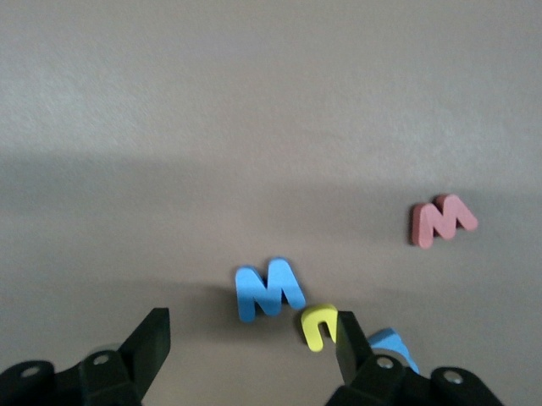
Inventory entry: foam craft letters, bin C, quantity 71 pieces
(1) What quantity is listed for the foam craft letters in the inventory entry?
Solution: 71 pieces
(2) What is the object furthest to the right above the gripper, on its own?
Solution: A pinkish-red letter M
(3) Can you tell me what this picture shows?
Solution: A few colourful toy letters lie on a plain greyish surface, with black gripper fingers at the bottom edge.
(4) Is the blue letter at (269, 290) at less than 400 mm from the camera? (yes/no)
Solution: yes
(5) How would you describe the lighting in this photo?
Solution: Dim, with soft shadows
